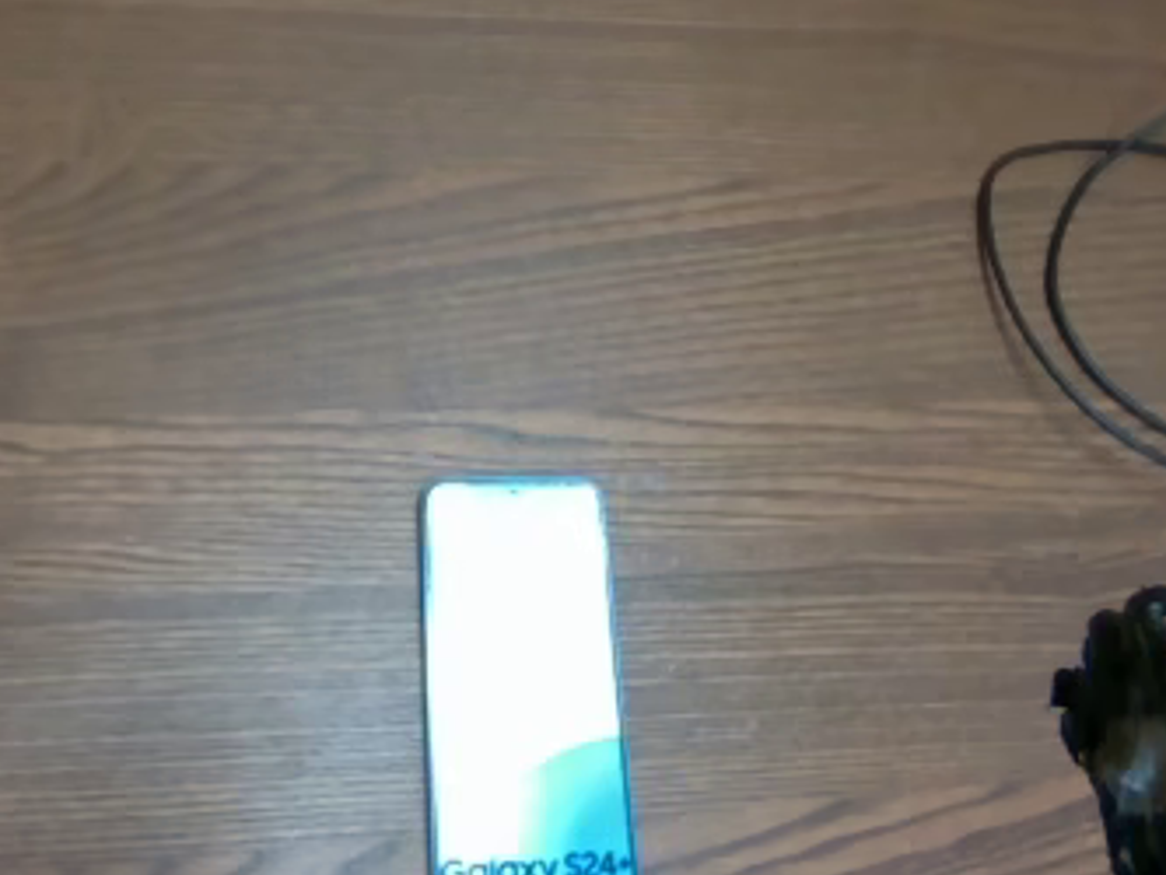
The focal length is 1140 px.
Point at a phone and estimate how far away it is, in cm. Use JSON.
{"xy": [519, 624], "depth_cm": 44.7}
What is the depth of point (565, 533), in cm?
46.5
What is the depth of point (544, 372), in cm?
50.4
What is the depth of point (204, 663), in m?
0.426
